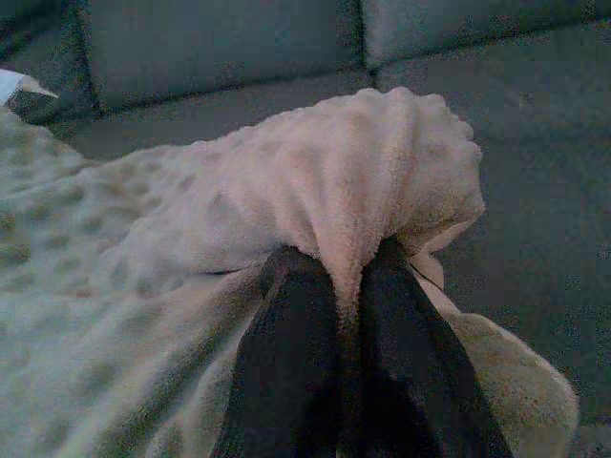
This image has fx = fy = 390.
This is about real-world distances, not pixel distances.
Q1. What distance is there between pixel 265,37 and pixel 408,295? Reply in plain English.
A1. That's roughly 26.0in.

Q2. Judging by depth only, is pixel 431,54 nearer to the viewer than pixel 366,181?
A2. nope

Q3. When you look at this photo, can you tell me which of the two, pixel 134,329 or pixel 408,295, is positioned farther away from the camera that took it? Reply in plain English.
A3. Pixel 134,329 is deeper.

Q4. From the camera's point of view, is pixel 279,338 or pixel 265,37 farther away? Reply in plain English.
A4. The farther one is pixel 265,37.

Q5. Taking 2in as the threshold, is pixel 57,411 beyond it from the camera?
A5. yep

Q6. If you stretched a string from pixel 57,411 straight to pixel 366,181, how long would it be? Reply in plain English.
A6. Roughly 3.5in in a straight line.

